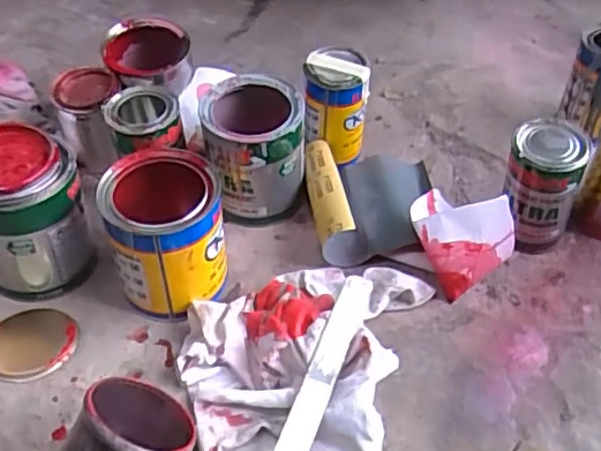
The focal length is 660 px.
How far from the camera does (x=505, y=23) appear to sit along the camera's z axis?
3.149 ft

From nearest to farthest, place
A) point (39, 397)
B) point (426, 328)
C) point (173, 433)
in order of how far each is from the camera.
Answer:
point (173, 433), point (39, 397), point (426, 328)

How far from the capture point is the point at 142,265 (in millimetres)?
584

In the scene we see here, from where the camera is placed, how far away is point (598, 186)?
66.8 cm

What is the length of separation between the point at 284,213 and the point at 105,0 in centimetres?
46.5

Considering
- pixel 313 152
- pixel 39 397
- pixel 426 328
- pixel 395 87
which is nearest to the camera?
pixel 39 397

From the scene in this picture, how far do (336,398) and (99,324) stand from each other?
24.7cm

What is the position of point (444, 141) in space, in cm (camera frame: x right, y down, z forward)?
(17.6, -10.3, 80.0)

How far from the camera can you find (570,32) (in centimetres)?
97.0

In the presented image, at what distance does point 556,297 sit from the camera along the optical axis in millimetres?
666

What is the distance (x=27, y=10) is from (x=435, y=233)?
659mm

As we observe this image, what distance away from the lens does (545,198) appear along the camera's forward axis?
0.633 metres

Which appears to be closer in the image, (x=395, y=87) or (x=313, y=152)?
(x=313, y=152)

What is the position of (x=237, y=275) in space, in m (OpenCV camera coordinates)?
(-0.064, 0.050, 0.680)

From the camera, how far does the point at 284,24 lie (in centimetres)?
91.5

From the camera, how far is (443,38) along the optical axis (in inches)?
36.65

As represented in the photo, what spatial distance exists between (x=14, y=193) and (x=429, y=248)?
0.372m

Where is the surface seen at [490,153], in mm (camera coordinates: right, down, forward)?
(228, -85, 781)

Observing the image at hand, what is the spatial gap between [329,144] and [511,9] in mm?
451

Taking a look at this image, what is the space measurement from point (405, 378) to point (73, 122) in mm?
427

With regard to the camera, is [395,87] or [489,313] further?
[395,87]

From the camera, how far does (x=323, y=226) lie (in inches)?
26.07
